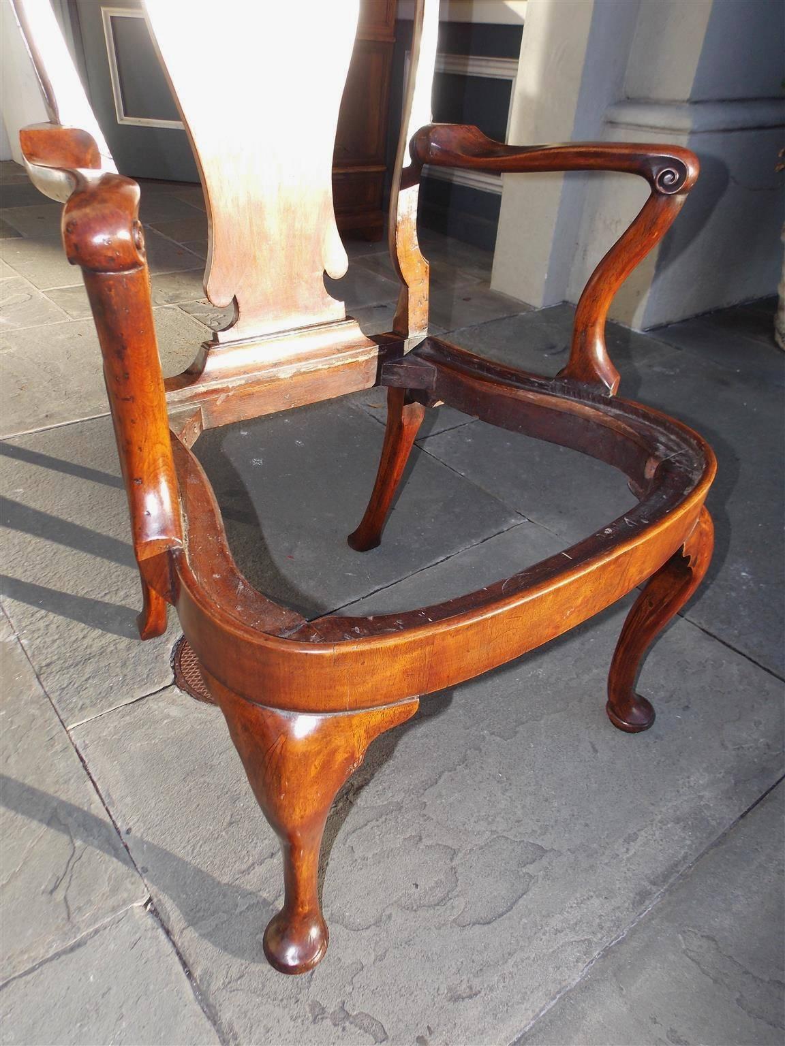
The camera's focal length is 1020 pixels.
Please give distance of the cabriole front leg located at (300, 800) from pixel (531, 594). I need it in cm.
37.2 centimeters
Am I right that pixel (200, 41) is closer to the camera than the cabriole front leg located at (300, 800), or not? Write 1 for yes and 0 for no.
0
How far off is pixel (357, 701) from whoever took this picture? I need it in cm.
119.8 centimeters
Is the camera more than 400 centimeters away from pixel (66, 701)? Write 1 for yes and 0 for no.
0
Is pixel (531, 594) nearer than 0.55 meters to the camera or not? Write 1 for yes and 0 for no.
0
